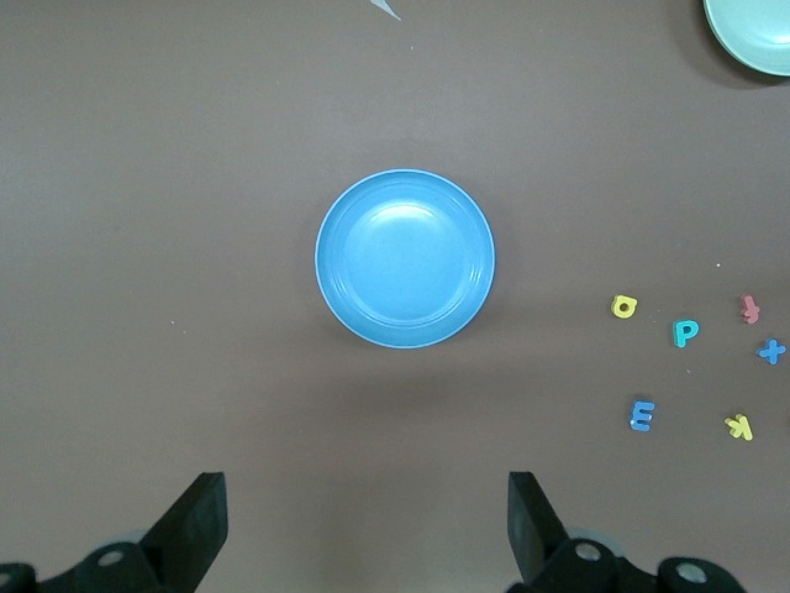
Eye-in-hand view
Depth-wise, along the approach, the blue plate at column 404, row 247 lies in front of the fingers by 38.9 cm.
Compared with the fingertips, the blue plate at column 404, row 247 sits off to the side by 1.6 cm right.
For the fingers to point right at the blue plate at column 404, row 247, the wrist-cam view says move up.
